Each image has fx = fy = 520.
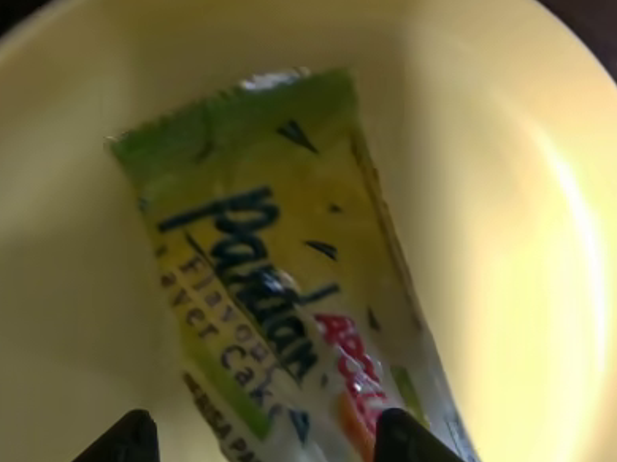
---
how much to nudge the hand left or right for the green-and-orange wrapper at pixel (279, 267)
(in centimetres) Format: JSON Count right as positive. {"right_cm": 0.5}
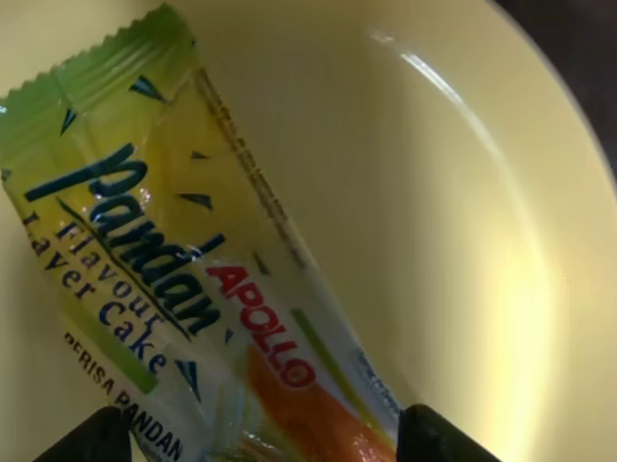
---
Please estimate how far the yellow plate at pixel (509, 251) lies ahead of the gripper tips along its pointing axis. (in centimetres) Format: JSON {"answer_cm": 4.4}
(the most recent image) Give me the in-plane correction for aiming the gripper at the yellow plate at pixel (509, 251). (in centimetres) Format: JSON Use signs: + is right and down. {"right_cm": 6.3, "down_cm": -1.6}
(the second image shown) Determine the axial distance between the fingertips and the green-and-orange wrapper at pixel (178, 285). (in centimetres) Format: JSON {"answer_cm": 1.2}
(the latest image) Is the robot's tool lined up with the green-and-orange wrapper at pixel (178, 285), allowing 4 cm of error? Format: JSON {"answer": true}
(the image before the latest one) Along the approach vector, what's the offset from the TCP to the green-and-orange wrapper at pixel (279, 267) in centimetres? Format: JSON {"answer_cm": 1.3}
